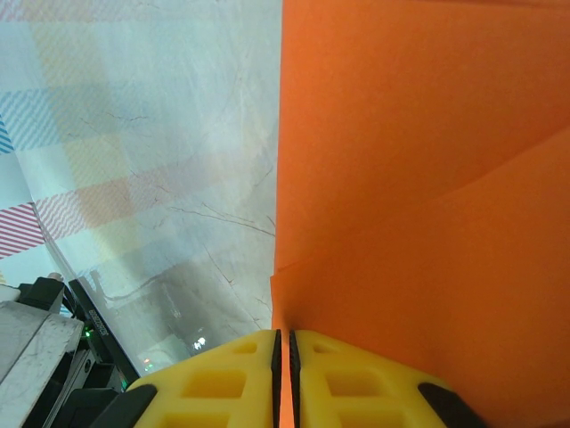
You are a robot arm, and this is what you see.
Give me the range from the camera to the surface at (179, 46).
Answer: 9.0 centimeters
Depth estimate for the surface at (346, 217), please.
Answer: 6.6 centimeters
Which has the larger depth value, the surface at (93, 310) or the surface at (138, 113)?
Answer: The surface at (93, 310)
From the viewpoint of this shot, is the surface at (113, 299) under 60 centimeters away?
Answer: Yes
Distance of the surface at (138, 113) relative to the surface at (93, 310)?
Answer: 35.9 centimeters
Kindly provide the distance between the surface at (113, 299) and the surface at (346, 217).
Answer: 28.4 centimeters
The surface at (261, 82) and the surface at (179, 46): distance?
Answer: 3.3 centimeters
